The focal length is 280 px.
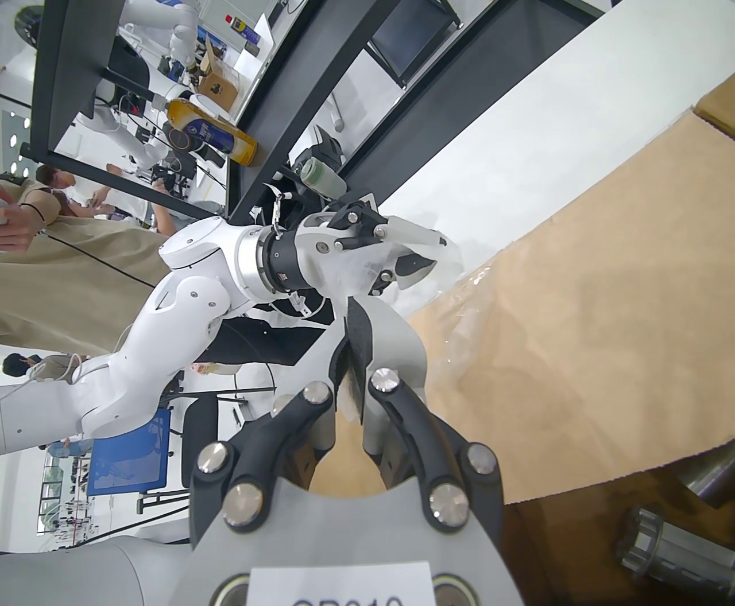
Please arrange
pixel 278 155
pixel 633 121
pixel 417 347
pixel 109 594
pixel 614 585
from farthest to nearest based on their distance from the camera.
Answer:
pixel 278 155 > pixel 109 594 > pixel 633 121 > pixel 614 585 > pixel 417 347

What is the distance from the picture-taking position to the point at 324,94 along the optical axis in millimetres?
432

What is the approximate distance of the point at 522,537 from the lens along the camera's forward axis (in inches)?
8.89

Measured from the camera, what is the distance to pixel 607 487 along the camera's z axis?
199 mm

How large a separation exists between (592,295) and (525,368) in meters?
0.05

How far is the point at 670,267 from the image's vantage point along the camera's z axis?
0.350ft

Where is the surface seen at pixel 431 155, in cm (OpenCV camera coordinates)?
(16.8, -36.5, 67.6)

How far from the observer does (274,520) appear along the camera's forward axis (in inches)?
2.25

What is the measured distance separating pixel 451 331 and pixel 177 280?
27.2cm

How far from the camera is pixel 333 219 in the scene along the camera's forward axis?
22.0cm

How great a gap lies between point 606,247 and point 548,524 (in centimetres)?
22.9

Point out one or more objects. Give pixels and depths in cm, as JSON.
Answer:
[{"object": "yellow bottle", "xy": [212, 132], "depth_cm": 55.1}]

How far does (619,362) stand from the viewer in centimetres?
11.6

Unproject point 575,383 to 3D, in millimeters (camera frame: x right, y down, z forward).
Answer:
(98, 37, 127)

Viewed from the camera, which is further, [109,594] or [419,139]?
[419,139]

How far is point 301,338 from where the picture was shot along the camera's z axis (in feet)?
2.88

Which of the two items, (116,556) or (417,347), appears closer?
(417,347)

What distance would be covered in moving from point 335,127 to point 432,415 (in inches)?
72.86
